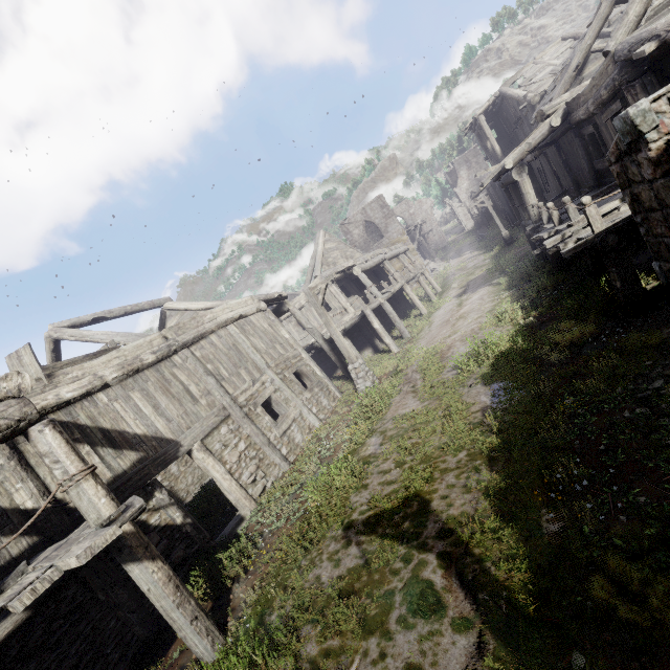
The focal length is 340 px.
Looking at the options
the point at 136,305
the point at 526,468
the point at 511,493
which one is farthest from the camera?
the point at 136,305

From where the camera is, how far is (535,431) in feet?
18.2

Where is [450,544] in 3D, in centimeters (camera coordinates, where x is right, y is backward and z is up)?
(147, -427, -268)

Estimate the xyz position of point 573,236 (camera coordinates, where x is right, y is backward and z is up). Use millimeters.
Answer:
(6182, -8695, 2568)

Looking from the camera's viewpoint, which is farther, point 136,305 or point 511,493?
point 136,305

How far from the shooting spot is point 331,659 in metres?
3.84

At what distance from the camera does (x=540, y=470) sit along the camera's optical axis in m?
4.61

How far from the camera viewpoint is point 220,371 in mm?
11008

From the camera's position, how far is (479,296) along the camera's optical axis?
16.8m

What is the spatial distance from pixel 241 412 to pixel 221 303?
606 cm

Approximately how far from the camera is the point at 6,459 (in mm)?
6211

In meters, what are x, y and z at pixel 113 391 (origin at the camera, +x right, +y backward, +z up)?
(-5.54, -8.38, -1.40)

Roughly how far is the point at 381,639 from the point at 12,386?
6.14 meters

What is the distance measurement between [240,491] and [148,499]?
7.74 feet

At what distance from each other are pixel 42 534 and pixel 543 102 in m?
26.0

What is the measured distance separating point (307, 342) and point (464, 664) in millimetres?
20021

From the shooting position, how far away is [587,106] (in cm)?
1002

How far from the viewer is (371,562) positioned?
15.8 feet

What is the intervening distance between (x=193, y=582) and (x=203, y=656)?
72.2 inches

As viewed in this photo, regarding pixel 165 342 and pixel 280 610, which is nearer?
pixel 280 610

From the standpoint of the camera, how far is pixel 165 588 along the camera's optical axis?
5.14m

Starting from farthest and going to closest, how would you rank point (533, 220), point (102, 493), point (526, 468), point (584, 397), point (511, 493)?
point (533, 220)
point (584, 397)
point (102, 493)
point (526, 468)
point (511, 493)
